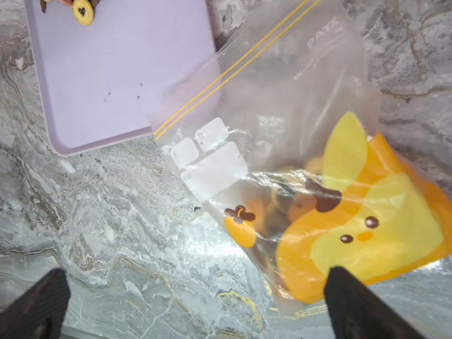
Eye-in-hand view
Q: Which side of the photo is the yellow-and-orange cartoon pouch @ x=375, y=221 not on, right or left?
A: left
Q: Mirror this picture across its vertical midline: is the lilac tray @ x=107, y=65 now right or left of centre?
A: right
